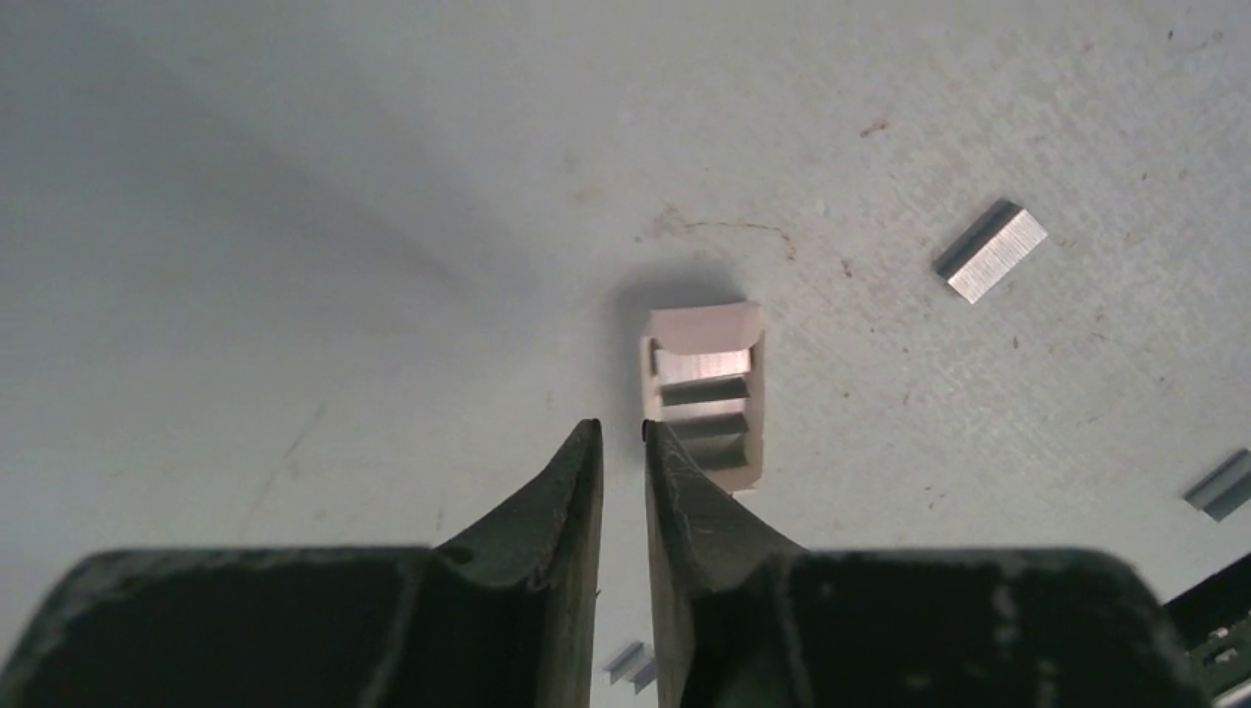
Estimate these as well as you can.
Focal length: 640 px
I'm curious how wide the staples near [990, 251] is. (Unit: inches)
0.6 inches
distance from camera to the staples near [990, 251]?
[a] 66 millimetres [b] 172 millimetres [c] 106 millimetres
[b]
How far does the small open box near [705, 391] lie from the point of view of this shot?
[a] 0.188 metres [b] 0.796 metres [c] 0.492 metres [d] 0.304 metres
[a]
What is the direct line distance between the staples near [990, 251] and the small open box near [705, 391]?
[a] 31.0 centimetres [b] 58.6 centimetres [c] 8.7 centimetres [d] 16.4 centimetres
[c]
